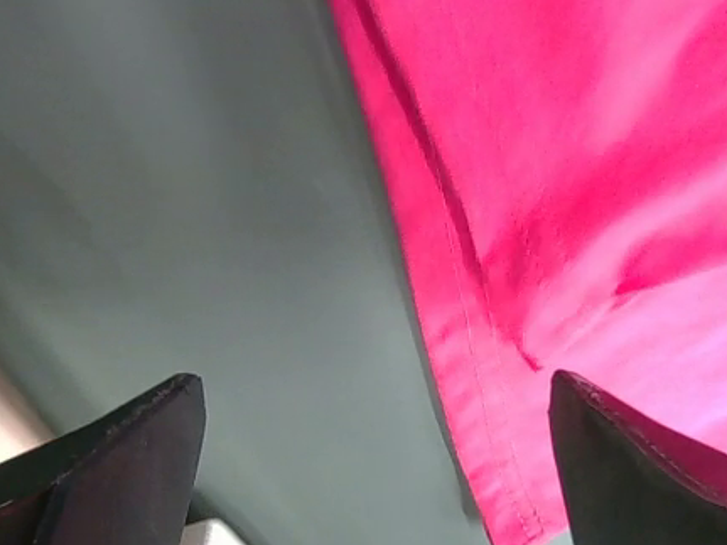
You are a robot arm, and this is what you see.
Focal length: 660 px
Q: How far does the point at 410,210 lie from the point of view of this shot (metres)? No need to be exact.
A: Around 0.16 m
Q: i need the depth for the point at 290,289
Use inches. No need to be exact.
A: Around 7 in
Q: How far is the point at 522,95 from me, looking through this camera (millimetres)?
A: Around 144 mm
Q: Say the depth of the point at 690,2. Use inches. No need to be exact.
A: Around 5 in
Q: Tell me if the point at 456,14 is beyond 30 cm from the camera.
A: No
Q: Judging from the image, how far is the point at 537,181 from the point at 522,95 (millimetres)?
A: Around 22 mm
